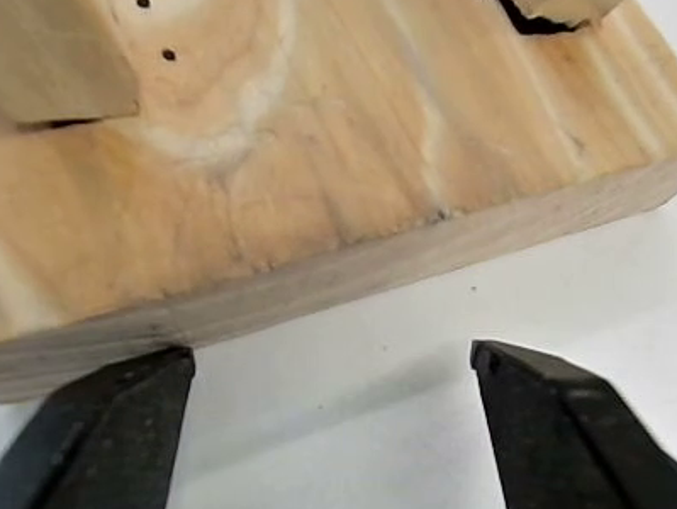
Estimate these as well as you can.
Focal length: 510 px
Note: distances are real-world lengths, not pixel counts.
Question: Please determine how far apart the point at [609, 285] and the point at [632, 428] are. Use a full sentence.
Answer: Measured in 3D, the distance from the point at [609, 285] to the point at [632, 428] is 76 millimeters.

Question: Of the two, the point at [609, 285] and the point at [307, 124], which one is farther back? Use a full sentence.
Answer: Of the point at [609, 285] and the point at [307, 124], the camera is farther from the point at [609, 285].

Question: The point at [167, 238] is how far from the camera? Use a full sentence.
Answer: Relative to the camera, the point at [167, 238] sits at a depth of 84 millimeters.

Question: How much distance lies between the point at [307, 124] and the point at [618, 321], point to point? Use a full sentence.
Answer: The distance separating the point at [307, 124] and the point at [618, 321] is roughly 90 millimeters.

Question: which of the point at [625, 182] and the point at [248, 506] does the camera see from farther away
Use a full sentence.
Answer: Ranking the point at [625, 182] and the point at [248, 506] by depth, the farther comes out as the point at [625, 182].

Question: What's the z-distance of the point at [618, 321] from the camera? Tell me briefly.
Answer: The depth at the point at [618, 321] is 126 millimeters.

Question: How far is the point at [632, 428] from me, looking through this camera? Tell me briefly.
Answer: The depth at the point at [632, 428] is 63 millimeters.

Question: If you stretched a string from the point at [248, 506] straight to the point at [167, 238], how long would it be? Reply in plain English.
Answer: Straight-line distance, the point at [248, 506] to the point at [167, 238]: 53 millimeters.

